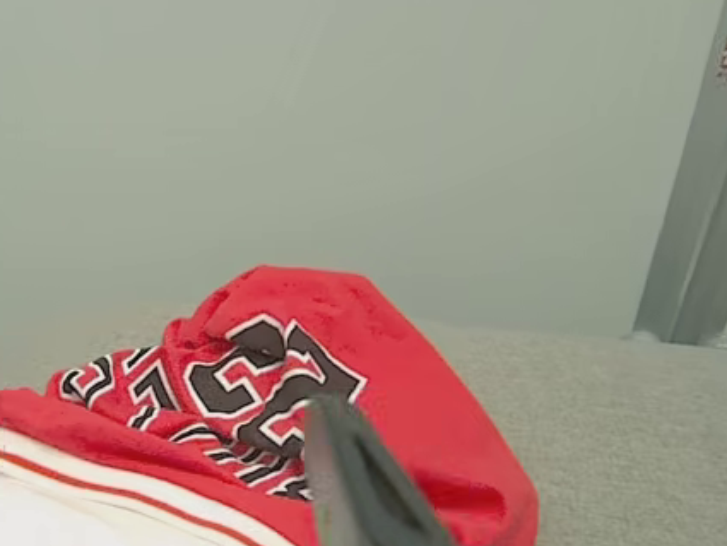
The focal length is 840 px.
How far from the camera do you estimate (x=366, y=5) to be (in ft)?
2.526

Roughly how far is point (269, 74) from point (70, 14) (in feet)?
0.635

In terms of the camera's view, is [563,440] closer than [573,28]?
Yes

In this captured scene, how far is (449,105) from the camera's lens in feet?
2.624

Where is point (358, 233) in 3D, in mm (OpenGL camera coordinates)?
(-6, 37, -845)

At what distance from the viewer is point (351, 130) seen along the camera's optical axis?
80.9 centimetres

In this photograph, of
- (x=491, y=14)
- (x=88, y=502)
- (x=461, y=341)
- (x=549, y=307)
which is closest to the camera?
(x=88, y=502)

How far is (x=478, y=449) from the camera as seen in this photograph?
36.1cm

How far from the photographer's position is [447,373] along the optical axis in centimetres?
39.7

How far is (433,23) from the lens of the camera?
30.54 inches

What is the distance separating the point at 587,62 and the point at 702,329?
0.883 feet

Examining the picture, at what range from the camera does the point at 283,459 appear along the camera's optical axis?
0.350 metres

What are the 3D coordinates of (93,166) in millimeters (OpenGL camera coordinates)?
(-265, 111, -823)

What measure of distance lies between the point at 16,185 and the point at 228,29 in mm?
267

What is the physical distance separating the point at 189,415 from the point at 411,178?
1.644 feet

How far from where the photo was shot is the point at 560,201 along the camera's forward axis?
83.0 centimetres

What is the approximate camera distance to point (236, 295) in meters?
0.410

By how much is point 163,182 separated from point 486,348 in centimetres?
43.2

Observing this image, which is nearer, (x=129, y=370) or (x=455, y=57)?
(x=129, y=370)

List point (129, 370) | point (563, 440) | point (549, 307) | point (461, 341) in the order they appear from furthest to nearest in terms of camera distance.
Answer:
point (549, 307)
point (461, 341)
point (563, 440)
point (129, 370)

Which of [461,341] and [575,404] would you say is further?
[461,341]

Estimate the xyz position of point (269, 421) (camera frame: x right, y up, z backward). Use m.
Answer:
(-0.037, -0.062, -0.351)

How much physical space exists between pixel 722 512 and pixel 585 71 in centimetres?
48.6
